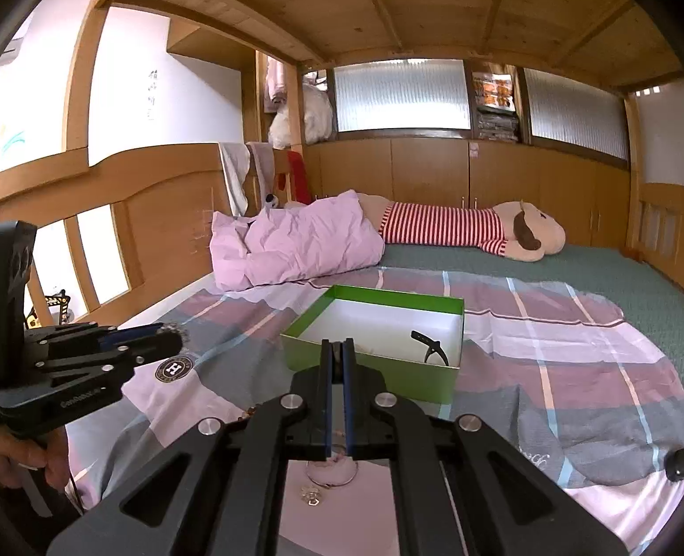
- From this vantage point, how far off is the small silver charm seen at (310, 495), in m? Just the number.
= 0.226
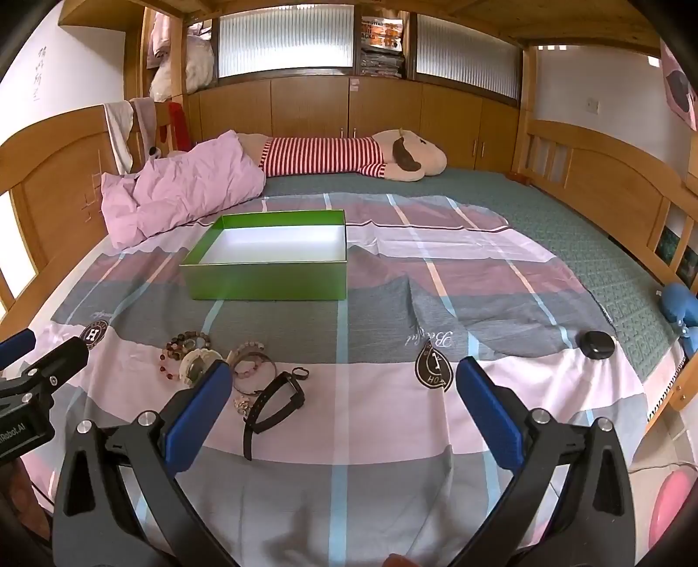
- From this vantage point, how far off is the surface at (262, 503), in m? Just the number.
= 0.181
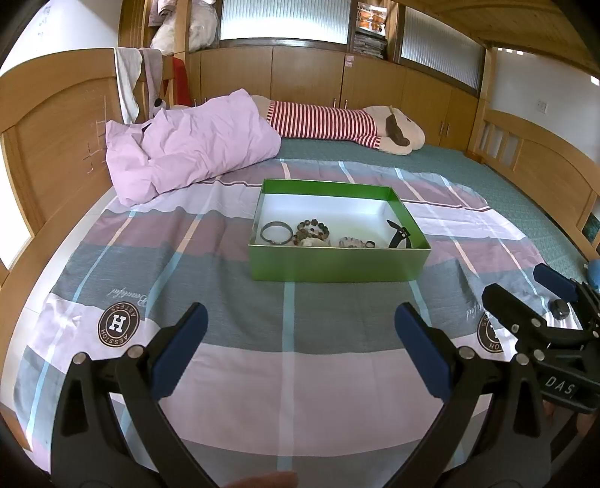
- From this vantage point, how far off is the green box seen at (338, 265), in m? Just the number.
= 0.322
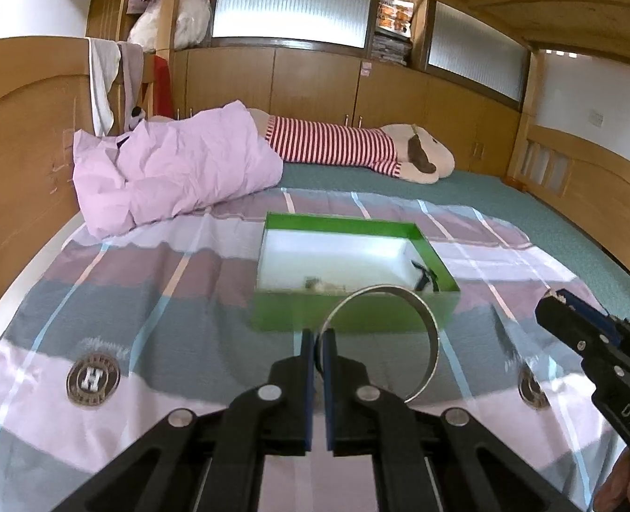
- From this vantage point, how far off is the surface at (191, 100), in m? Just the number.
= 1.047
